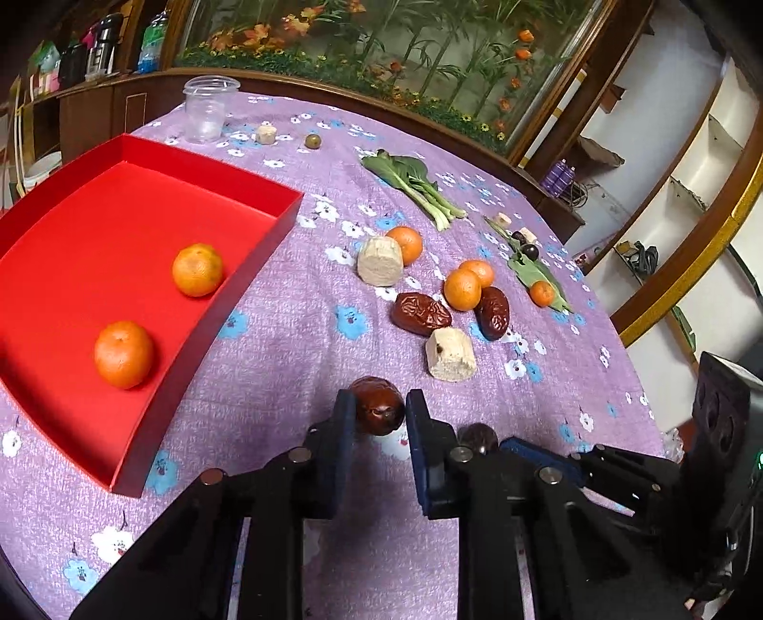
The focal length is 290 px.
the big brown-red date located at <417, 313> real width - 2.8cm
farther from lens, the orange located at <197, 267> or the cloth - the cloth
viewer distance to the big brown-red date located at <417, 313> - 20.2cm
